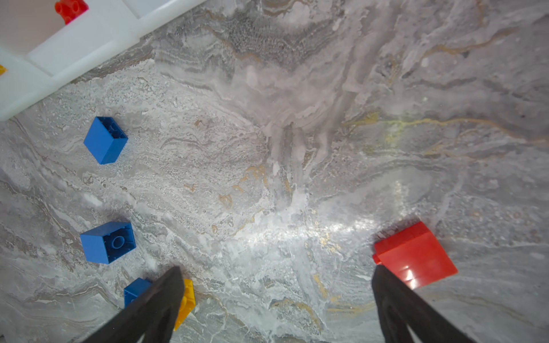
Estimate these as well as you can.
Operator: I'm curious, is the blue brick at (105, 139) wider than 20 millimeters? (yes/no)
Robot: yes
Operator: If someone slid the red lego at (410, 253) over to the blue brick at (105, 139), would it travel up or down in the frame?
Robot: up
Operator: For the red lego at (410, 253) to end up horizontally centred in the image, which way sideways does it need to move?
Robot: left
Operator: In which direction, left or right, would the blue brick at (105, 139) need to slide to be horizontally centred in this wrist-camera image?
Robot: right
Operator: Along the camera's depth axis, is the blue brick at (105, 139) closer or farther than the red lego at (410, 253)?
Robot: farther
